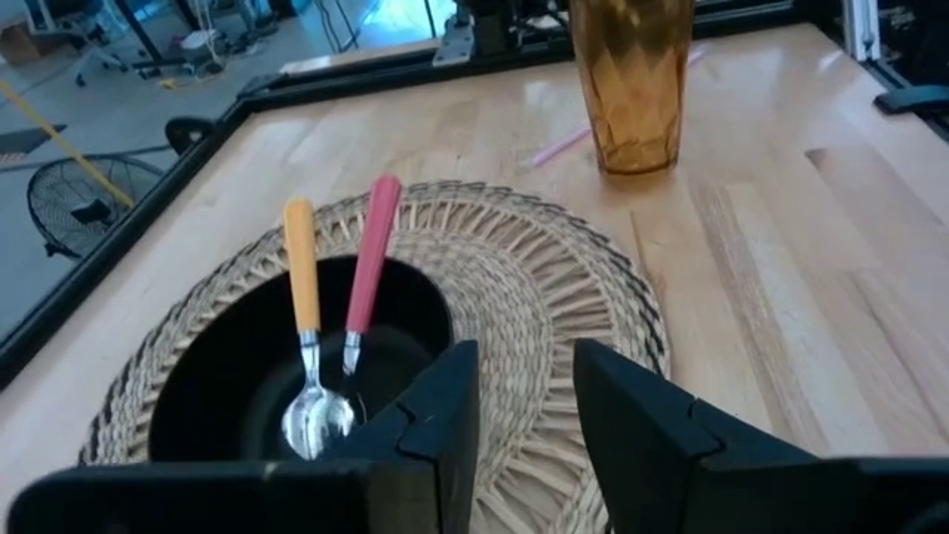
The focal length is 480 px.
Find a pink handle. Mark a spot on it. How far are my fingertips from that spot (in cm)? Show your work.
Where the fingertips would meet: at (522, 356), depth ≈ 11.0 cm
Pink handle: at (387, 187), depth ≈ 29.0 cm
Ahead = object depth - fingertip depth = 29.0 - 11.0 = 18.0 cm
Right of the fingertips ≈ -6.5 cm
Down from the fingertips ≈ -7.0 cm
Distance = sqrt(ahead^2 + right^2 + down^2) = sqrt(18.0^2 + (-6.5)^2 + (-7.0)^2) = 20.4 cm
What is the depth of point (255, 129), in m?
0.643
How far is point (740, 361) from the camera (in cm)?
26.7
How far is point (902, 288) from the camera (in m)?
0.278
